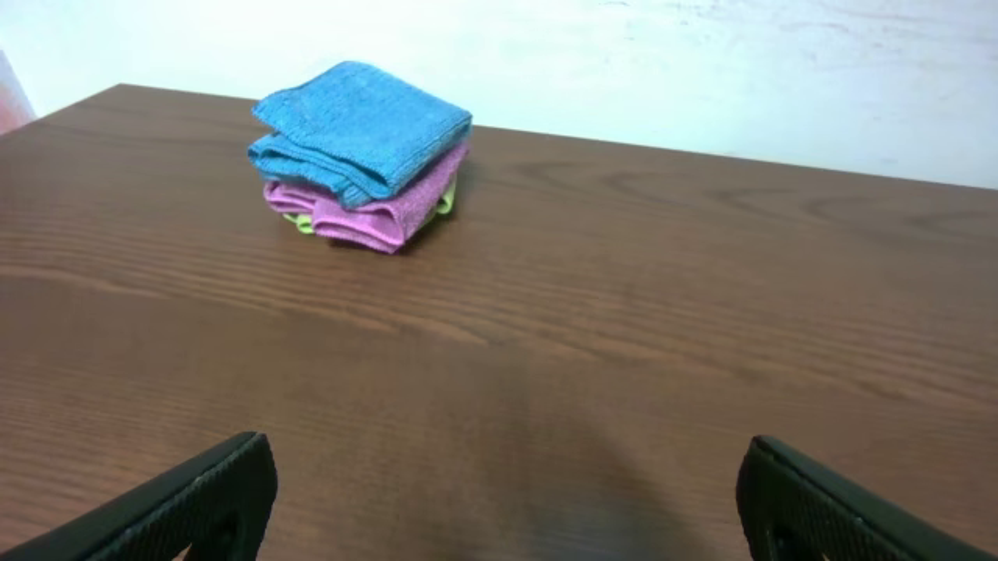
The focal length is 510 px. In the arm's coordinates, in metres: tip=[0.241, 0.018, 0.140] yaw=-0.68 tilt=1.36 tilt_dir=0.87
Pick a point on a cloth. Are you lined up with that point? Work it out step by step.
Cloth: pixel (362, 127)
Where the gripper would land if it went straight down: below the image
Offset right in the image ≈ -0.098 m
Offset up in the image ≈ 0.313 m
Image right, in the arm's axes = (cos(yaw), sin(yaw)) = (cos(-0.68), sin(-0.68)) = (0.778, -0.629)
Image up, in the arm's axes = (-sin(yaw), cos(yaw)) = (0.629, 0.778)
Move = offset right × image right + offset up × image up = -0.098 × (0.778, -0.629) + 0.313 × (0.629, 0.778) = (0.121, 0.305) m
New position = tip + move = (0.241, 0.018) + (0.121, 0.305) = (0.362, 0.323) m
Length of the move = √(0.121² + 0.305²) = 0.328 m
Lined up (within 0.02 m)? 0.328 ≥ 0.02, so no
